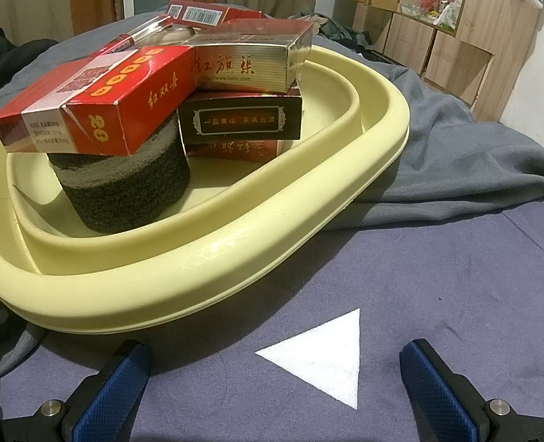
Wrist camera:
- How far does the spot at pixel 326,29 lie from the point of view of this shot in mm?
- ~1470 millimetres
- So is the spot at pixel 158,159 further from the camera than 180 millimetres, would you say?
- No
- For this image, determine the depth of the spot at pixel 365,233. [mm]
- ~139 millimetres
